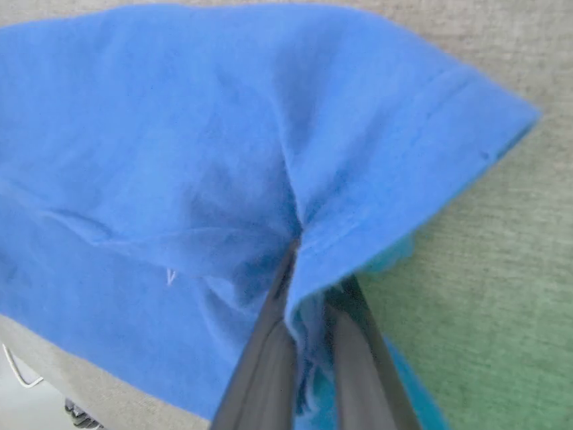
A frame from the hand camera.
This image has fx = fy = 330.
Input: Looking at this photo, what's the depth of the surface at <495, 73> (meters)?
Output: About 0.076 meters.
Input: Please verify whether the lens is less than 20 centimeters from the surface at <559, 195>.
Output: yes
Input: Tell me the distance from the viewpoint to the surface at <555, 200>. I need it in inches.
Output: Its depth is about 2.9 inches.
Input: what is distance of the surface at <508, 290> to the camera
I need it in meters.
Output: 0.081 meters or so.
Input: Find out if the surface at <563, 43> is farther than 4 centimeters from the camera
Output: yes
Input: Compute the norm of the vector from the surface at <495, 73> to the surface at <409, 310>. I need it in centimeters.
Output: Around 6.7 centimeters, point to point.
